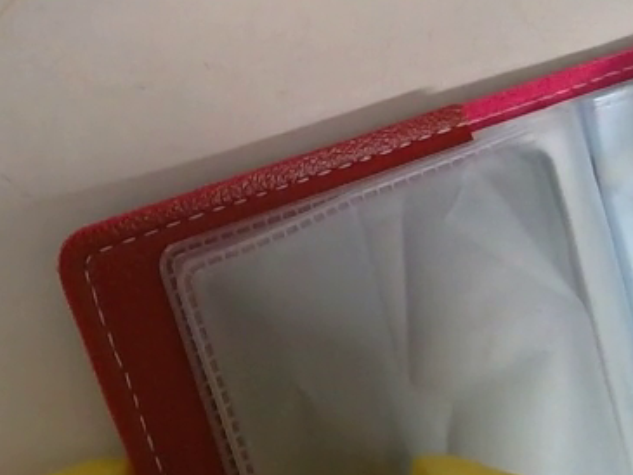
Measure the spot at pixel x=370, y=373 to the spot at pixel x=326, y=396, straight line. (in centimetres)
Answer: About 0.7 cm.
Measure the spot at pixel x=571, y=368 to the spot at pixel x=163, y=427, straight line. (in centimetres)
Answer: About 6.1 cm.
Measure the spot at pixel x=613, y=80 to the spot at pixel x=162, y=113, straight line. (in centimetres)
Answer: About 6.7 cm.
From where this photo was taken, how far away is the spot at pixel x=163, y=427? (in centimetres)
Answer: 8.7 cm or so.
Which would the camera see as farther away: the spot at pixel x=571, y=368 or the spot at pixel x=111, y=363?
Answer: The spot at pixel x=571, y=368 is farther.
